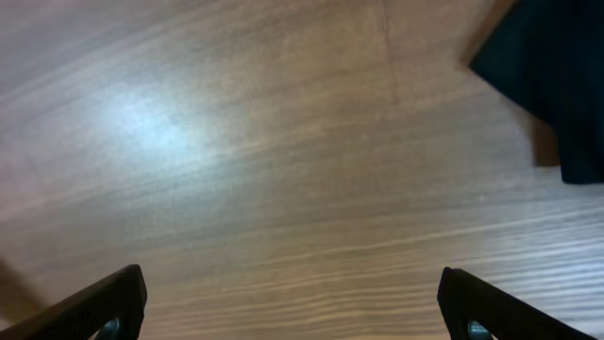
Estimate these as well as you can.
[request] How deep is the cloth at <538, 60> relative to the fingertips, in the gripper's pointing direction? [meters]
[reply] Roughly 0.17 meters.
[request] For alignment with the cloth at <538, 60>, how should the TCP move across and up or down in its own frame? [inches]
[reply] Right: 7 inches and up: 2 inches.
